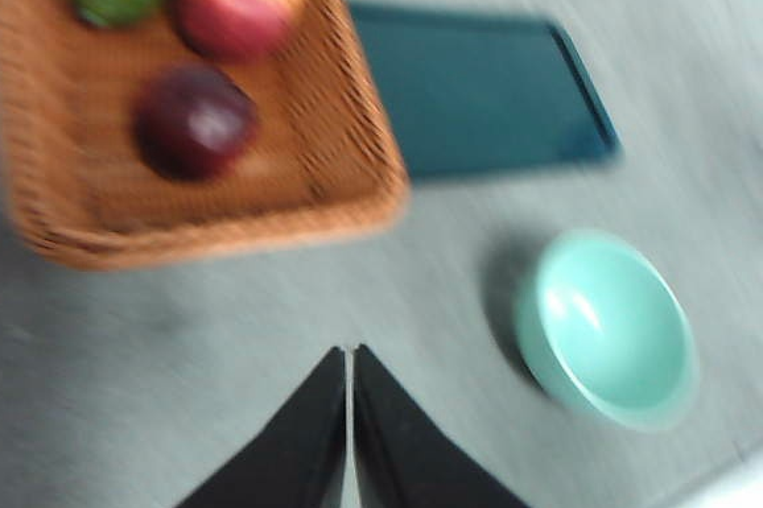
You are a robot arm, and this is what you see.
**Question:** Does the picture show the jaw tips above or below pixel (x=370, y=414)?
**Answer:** above

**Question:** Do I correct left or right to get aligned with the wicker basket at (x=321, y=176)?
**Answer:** left

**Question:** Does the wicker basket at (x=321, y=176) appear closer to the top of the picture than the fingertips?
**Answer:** yes

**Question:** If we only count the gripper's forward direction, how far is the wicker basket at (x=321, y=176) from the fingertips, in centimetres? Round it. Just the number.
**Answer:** 25

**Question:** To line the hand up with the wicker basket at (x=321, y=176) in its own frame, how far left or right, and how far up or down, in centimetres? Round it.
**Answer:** left 2 / down 3

